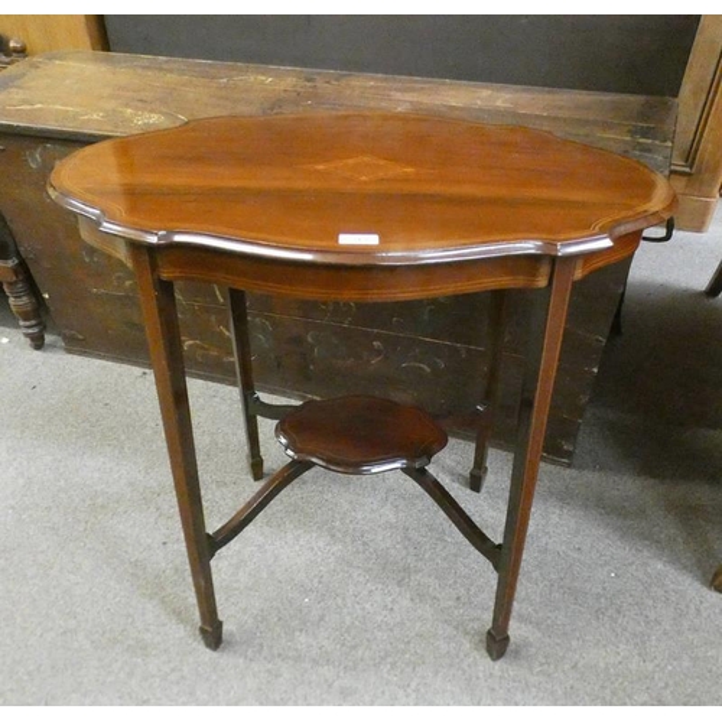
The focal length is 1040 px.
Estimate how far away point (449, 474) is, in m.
1.963
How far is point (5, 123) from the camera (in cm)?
186.9
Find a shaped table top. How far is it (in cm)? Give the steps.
Location: (361, 189)
Opposite edges: (49, 185), (673, 198)
Apparent size = sqrt((673 - 49)^2 + (198 - 185)^2) = 624 px
Actual size ≈ 79.0 cm
Depth = focal length * actual size / apparent size = 1040 * 79.0 / 624 = 131.7 cm
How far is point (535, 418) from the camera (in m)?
1.323
